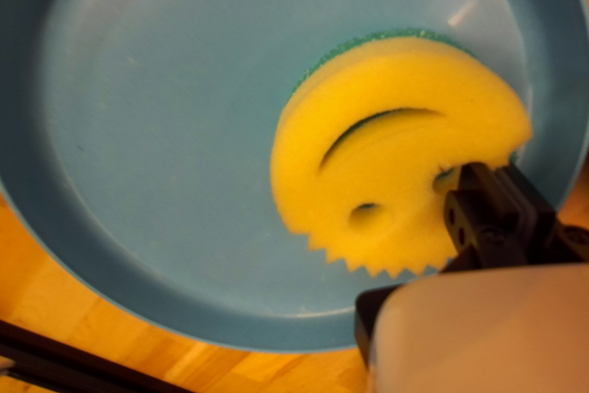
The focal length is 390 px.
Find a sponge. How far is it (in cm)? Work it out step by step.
Location: (388, 163)
Edge pixels: (325, 251), (454, 48)
Size in the image = √((454 - 325)² + (251 - 48)²) = 241 px
True size ≈ 9.6 cm
Depth = focal length × true size / size in the image = 390 × 9.6 / 241 = 15.5 cm
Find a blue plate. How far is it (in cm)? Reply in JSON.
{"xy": [120, 141], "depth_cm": 17.8}
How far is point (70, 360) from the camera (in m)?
0.26
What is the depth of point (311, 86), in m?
0.13
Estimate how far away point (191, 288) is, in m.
0.23
